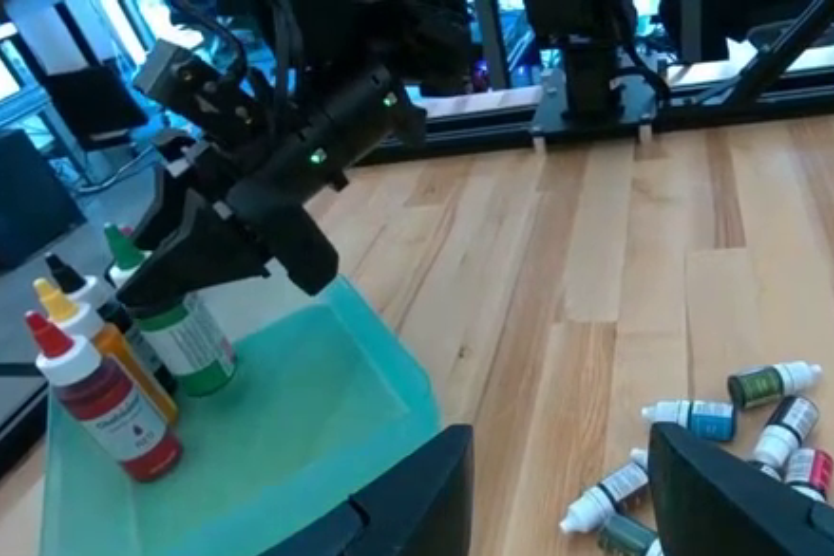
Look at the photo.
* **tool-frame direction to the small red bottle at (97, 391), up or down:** down
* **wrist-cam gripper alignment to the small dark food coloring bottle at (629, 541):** right by 42 mm and down by 116 mm
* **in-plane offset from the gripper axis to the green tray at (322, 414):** left by 131 mm and down by 120 mm
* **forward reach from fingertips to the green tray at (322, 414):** 259 mm
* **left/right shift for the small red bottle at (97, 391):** left by 238 mm
